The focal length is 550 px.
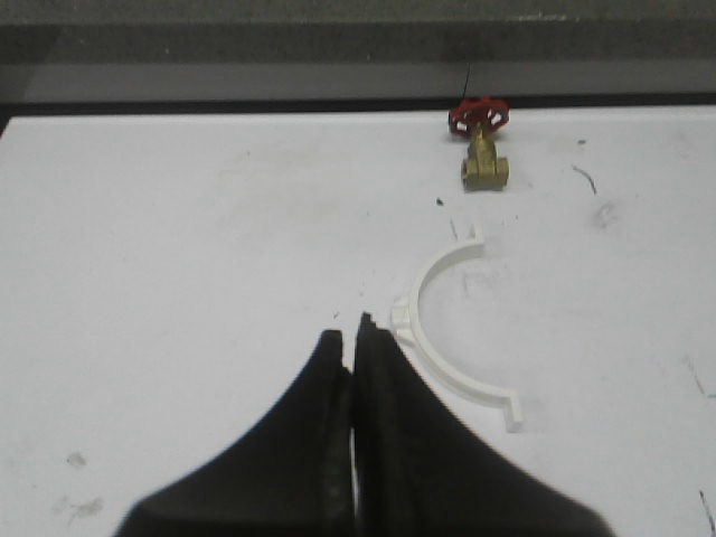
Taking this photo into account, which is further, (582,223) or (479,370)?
(582,223)

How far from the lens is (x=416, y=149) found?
0.483m

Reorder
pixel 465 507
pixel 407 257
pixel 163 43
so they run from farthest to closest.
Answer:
1. pixel 163 43
2. pixel 407 257
3. pixel 465 507

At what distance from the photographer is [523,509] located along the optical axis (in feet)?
0.199

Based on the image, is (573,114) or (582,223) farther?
(573,114)

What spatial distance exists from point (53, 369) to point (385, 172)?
0.934ft

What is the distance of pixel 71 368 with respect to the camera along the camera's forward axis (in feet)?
1.194

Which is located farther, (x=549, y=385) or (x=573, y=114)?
(x=573, y=114)

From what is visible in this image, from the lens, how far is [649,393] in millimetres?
351

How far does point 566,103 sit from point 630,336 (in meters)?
0.239

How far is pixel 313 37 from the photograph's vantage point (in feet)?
1.483

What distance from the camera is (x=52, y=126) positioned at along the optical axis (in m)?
0.502

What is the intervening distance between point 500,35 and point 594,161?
133 millimetres

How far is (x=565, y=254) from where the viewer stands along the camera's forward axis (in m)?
0.415

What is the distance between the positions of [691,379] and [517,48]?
28.5 cm

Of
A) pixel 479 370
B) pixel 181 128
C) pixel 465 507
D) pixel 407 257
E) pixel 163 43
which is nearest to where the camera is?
pixel 465 507

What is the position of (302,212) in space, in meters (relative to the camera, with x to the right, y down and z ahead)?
(-0.045, -0.026, 0.442)

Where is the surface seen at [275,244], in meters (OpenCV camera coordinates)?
(-0.064, 0.001, 0.423)

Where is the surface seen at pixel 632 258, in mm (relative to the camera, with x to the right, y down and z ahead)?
(204, 11, 411)

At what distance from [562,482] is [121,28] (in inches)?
17.87

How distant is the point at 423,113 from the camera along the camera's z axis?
0.511m

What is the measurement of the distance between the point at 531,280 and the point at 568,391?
8.4 cm

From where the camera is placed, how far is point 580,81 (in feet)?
1.629
